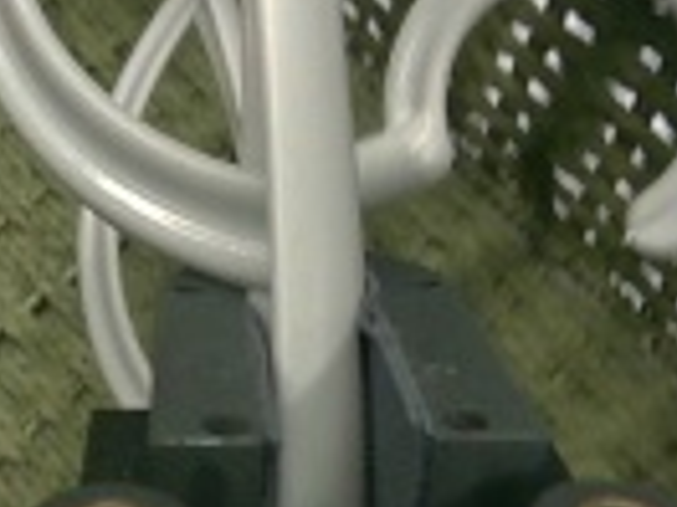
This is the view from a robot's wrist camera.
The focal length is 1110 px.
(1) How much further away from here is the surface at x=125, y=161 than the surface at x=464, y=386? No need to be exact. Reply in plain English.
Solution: Something like 0.03 m.
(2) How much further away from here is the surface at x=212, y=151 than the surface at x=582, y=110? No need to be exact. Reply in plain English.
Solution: Something like 0.04 m.
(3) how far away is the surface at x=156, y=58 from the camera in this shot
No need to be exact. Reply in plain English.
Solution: It's about 0.29 m away.
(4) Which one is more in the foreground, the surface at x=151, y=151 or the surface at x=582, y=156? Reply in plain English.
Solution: I'd say the surface at x=151, y=151.
